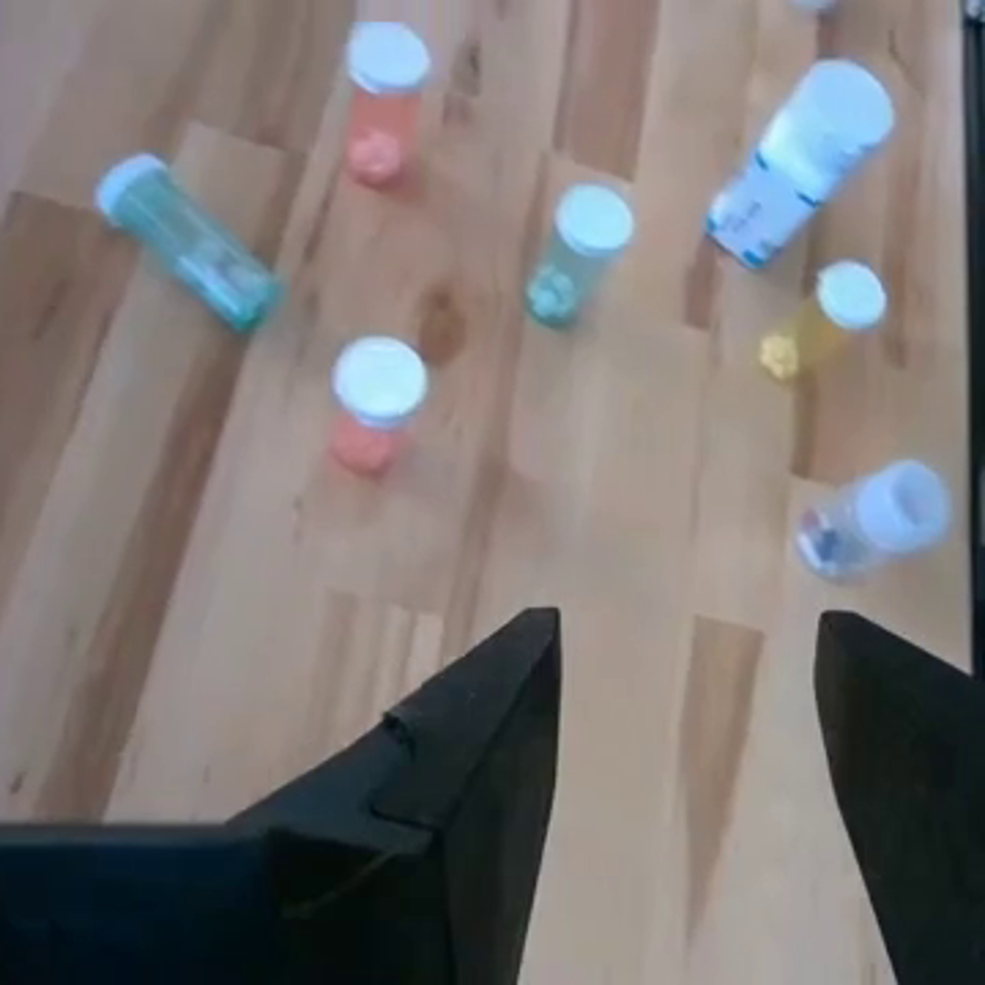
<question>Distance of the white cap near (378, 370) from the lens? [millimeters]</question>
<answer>269 millimetres</answer>
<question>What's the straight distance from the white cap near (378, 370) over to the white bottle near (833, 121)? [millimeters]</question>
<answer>203 millimetres</answer>
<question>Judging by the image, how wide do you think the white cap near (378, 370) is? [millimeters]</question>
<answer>27 millimetres</answer>
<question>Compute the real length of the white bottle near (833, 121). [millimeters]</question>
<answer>92 millimetres</answer>
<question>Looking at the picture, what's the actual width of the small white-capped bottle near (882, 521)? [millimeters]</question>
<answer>31 millimetres</answer>
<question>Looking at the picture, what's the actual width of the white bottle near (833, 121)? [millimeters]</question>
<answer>37 millimetres</answer>
